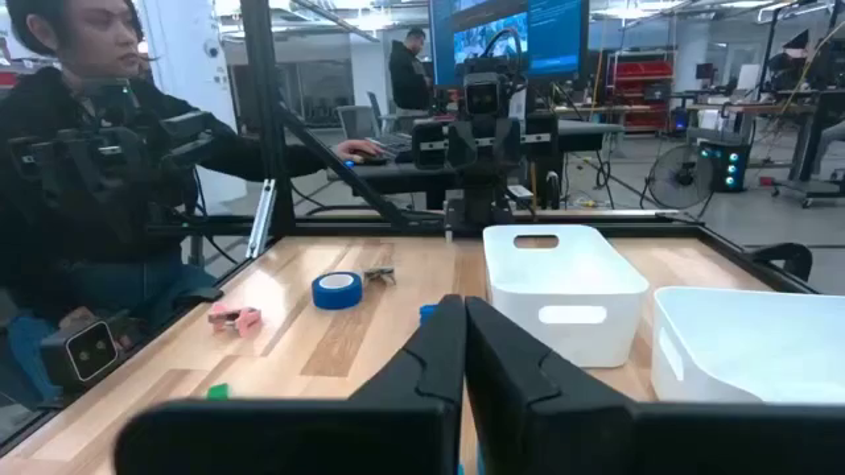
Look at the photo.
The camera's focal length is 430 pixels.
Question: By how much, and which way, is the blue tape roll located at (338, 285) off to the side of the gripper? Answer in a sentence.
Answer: Taken left-right from the claw, the blue tape roll located at (338, 285) is located 4.6 in left.

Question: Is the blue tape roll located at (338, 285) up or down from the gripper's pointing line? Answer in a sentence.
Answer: In the gripper's frame, the vertical direction toward the blue tape roll located at (338, 285) is down.

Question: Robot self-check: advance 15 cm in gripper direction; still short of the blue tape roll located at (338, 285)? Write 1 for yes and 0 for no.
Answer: 1

